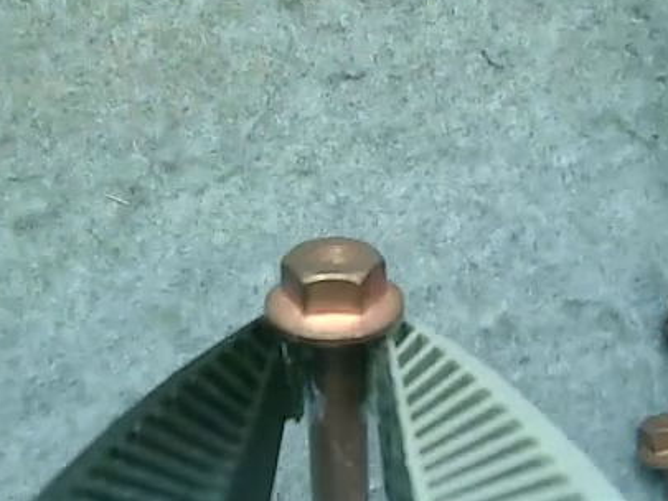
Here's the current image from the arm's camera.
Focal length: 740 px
Prompt: How far away from the viewer does point (136, 73) sit?
Response: Around 23 cm.

Prompt: Give me the range from the camera to point (578, 215).
Response: Around 22 cm.

Prompt: How far does the camera sit from point (332, 46)?
Response: Around 22 cm.

Prompt: In the actual world, point (414, 287) is how far from point (573, 46)?
Response: Around 9 cm.

